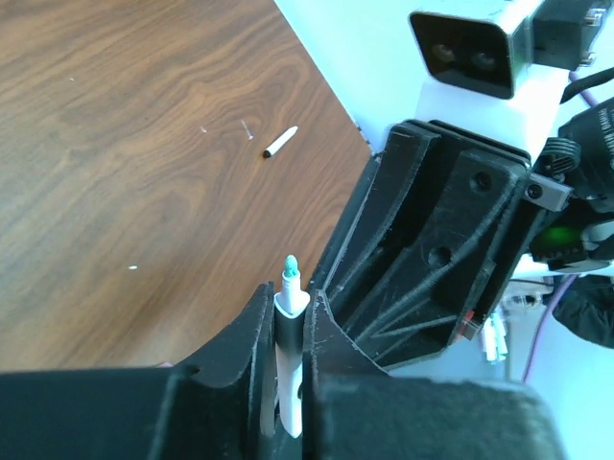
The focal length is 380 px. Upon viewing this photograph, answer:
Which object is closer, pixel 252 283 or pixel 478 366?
pixel 252 283

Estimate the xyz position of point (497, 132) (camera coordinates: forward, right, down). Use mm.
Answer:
(155, 77, -42)

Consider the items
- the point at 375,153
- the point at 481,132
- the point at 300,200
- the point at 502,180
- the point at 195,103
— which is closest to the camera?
the point at 502,180

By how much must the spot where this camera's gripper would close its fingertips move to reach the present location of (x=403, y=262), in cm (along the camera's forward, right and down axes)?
(0.7, 4.6, -1.2)

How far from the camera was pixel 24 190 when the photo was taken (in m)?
0.26

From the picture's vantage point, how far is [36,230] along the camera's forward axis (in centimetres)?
25.6

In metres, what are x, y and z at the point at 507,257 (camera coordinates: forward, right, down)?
(0.168, 0.087, 0.011)

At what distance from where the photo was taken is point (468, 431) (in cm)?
3.0

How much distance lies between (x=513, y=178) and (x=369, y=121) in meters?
0.57

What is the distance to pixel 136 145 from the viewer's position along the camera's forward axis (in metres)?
0.33

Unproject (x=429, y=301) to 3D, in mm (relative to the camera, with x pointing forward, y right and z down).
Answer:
(172, 54, 32)

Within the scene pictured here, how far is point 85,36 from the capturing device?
31.7 cm

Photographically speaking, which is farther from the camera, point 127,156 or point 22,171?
point 127,156

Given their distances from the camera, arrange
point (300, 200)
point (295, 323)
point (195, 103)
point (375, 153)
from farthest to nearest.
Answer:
point (375, 153)
point (300, 200)
point (195, 103)
point (295, 323)

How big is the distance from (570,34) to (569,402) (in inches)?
48.56

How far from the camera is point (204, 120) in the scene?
39.1cm

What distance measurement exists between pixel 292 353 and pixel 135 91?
317 millimetres

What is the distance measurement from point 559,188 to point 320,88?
0.49 meters

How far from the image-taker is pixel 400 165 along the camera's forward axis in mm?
167

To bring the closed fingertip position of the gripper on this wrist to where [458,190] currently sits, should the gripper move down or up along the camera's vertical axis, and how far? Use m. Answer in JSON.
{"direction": "up", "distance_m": 0.041}

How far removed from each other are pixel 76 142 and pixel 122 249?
0.299 feet

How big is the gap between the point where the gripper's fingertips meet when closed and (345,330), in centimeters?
2.9

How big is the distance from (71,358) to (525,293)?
880mm

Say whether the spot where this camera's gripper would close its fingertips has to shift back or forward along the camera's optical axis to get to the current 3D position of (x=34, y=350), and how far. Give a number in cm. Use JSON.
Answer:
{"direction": "forward", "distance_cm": 9.0}

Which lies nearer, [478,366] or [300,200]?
[300,200]

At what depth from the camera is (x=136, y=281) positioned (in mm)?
298

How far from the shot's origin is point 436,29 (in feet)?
0.46
